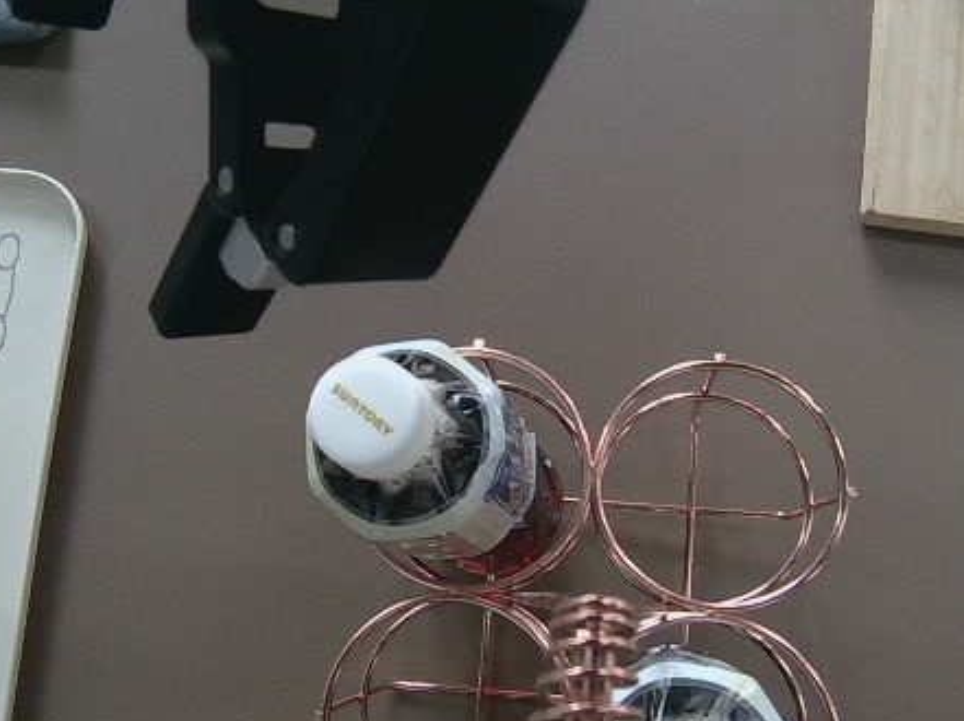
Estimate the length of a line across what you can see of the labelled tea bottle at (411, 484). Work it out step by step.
Actual span ≈ 5.6 cm
Endpoints: (362, 534), (501, 395)
Span in the image = √((501 - 362)² + (534 - 395)²) = 197 px
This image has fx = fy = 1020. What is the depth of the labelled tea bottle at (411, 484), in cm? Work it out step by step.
Distance = focal length × actual span / span in the image = 1020 × 5.6 / 197 = 29.0 cm
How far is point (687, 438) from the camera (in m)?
0.477
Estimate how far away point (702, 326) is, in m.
0.486
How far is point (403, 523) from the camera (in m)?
0.284
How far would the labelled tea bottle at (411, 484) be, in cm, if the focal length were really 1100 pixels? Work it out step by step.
Distance = focal length × actual span / span in the image = 1100 × 5.6 / 197 = 31.3 cm
